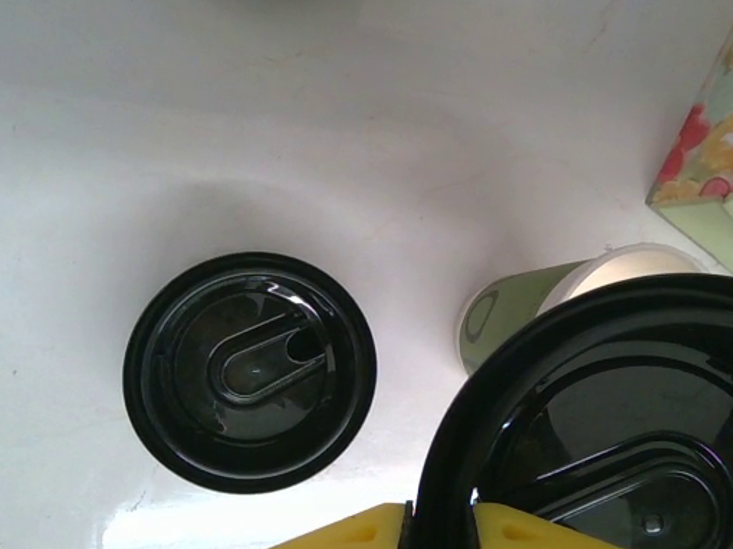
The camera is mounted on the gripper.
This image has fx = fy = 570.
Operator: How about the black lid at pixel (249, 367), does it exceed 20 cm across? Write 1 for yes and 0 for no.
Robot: 0
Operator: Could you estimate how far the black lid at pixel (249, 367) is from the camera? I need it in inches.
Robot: 8.7 in
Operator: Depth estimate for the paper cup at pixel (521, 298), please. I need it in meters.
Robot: 0.224 m
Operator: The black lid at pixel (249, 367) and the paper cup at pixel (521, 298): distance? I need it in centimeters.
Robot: 11.0 cm
